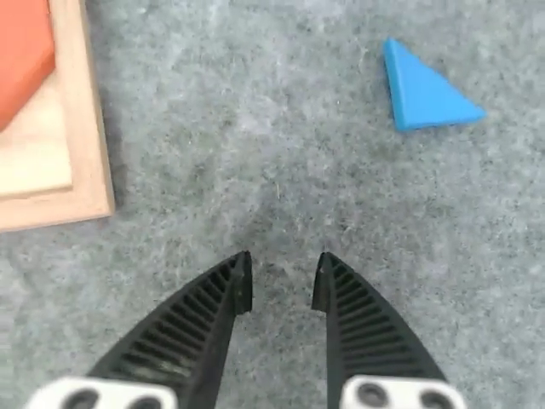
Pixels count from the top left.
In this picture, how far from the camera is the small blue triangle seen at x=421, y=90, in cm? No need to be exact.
The camera is 15 cm from the small blue triangle seen at x=421, y=90.
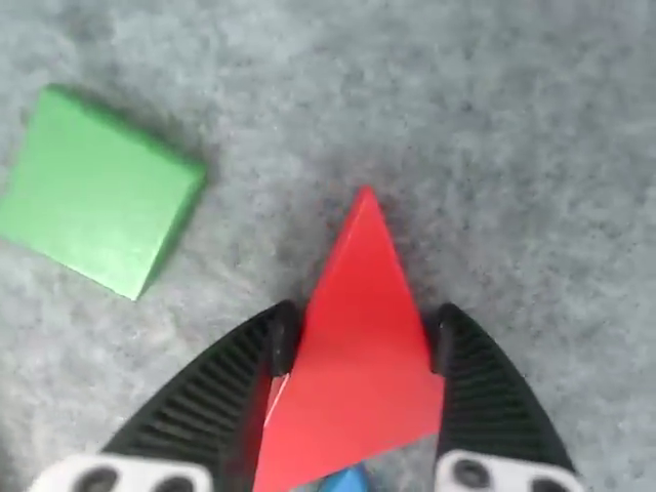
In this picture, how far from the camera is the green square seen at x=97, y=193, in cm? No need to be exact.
The camera is 10 cm from the green square seen at x=97, y=193.
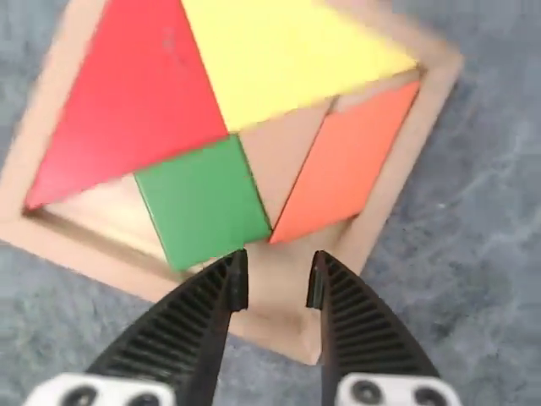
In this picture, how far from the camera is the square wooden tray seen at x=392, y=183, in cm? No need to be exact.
The camera is 14 cm from the square wooden tray seen at x=392, y=183.
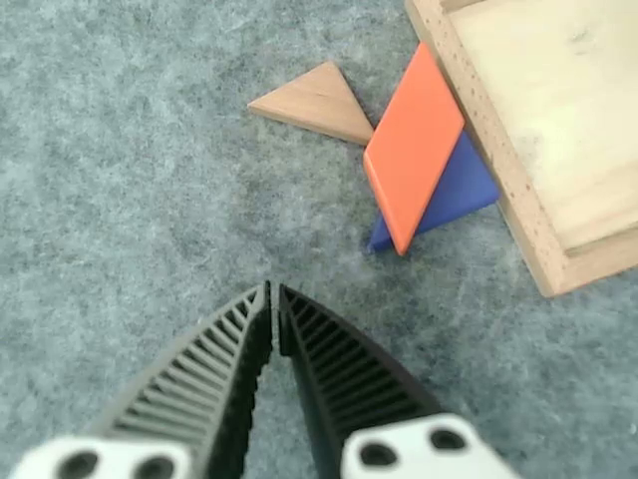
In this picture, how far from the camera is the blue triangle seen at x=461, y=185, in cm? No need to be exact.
The camera is 13 cm from the blue triangle seen at x=461, y=185.
